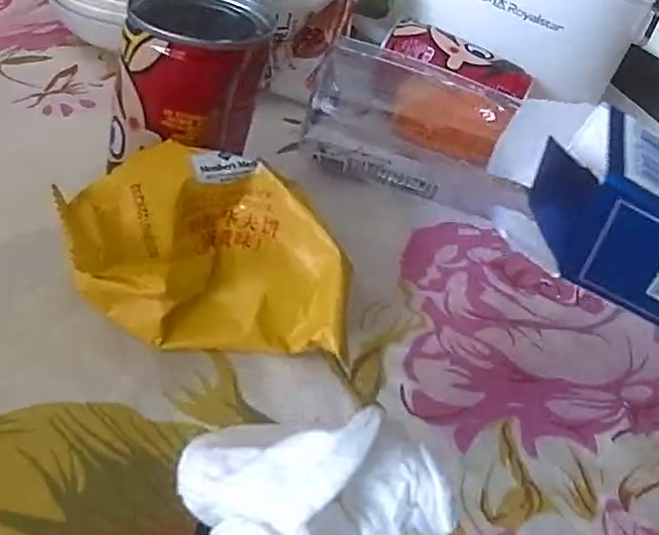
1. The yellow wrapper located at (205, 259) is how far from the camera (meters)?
approximately 0.200 m
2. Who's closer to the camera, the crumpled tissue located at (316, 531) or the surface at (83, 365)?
the crumpled tissue located at (316, 531)
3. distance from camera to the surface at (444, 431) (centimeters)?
approximately 20.0 cm
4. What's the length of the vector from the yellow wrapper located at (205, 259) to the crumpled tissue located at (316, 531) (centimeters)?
approximately 12.2 cm
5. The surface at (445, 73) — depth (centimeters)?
approximately 26.4 cm
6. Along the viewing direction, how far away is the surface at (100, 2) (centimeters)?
approximately 29.3 cm
